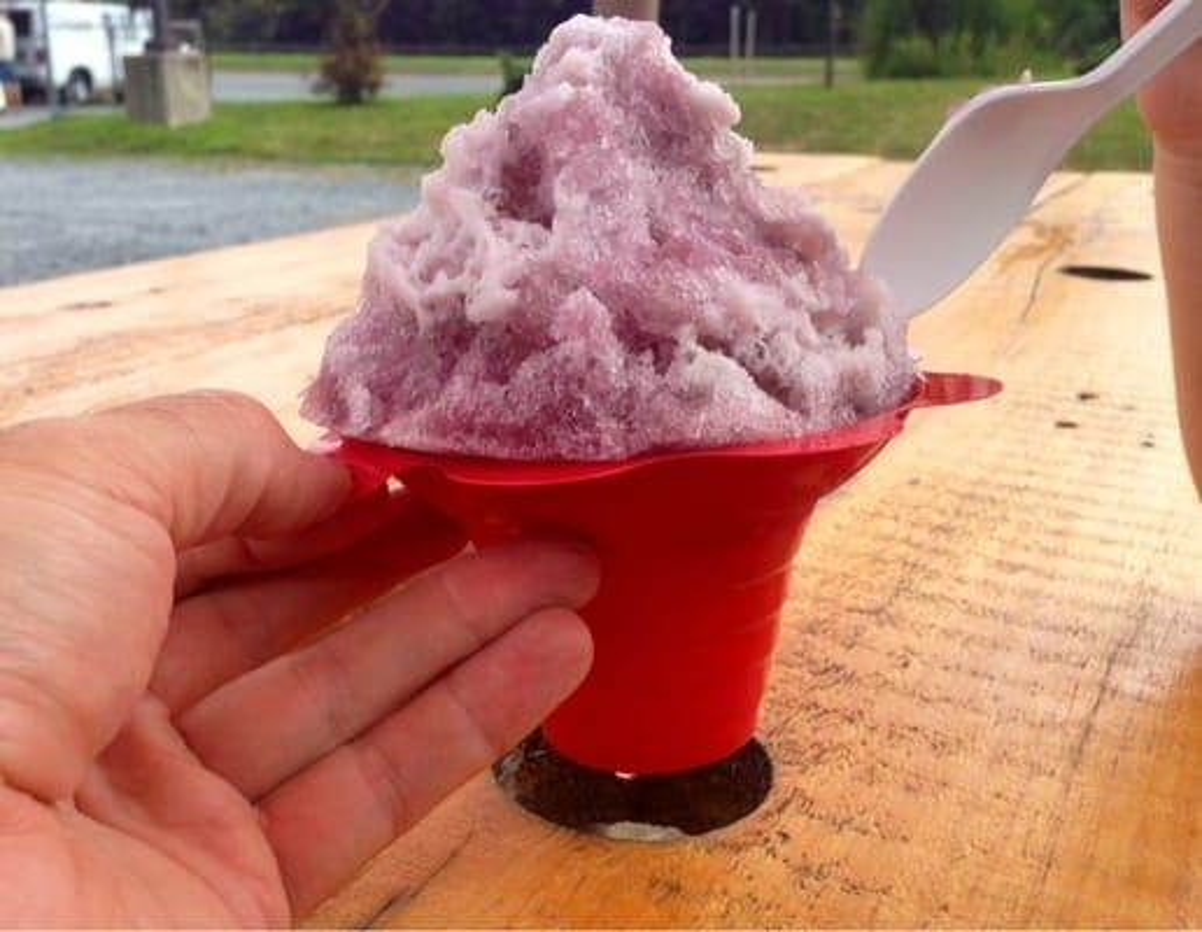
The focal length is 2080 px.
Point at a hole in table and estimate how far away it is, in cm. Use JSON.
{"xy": [634, 793], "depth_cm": 44.0}
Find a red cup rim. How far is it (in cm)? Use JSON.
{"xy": [583, 471], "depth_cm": 38.6}
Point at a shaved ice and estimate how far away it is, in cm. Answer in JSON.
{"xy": [606, 283], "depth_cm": 40.6}
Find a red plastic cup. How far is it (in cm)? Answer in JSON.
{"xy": [667, 569], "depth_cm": 41.8}
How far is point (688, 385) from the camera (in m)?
0.398
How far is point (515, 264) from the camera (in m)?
0.406
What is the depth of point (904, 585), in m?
0.536
